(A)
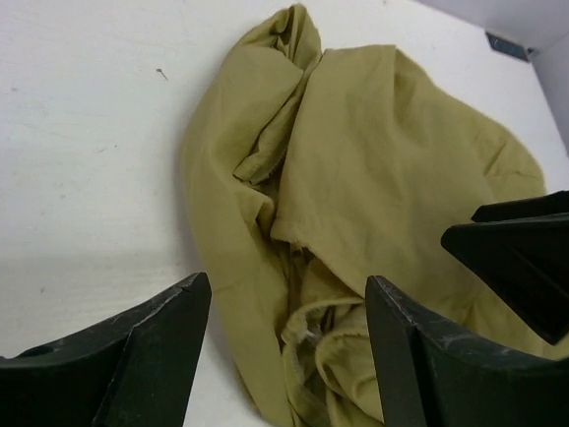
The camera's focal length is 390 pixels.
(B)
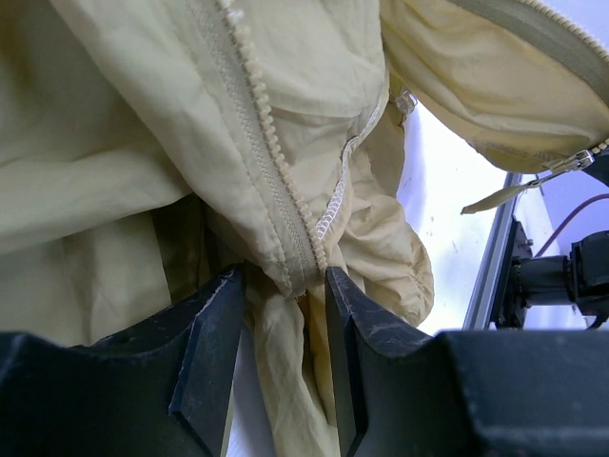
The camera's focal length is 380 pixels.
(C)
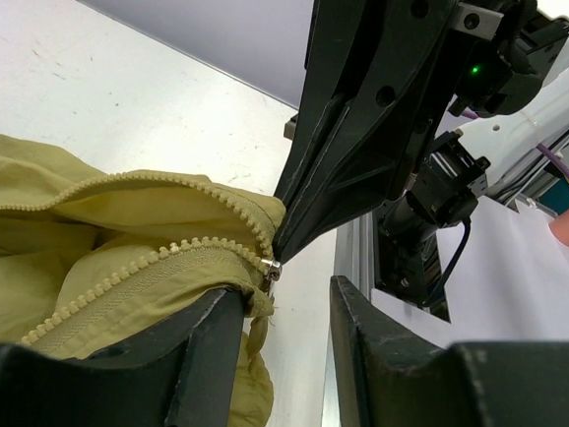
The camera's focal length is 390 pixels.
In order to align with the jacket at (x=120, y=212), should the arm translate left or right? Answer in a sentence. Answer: That's left.
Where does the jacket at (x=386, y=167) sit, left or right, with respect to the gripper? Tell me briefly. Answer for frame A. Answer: My answer: right.
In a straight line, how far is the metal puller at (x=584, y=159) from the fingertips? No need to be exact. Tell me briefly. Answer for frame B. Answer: Roughly 183 mm.
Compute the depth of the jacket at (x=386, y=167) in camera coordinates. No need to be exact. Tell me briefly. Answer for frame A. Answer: Maybe 275 mm.
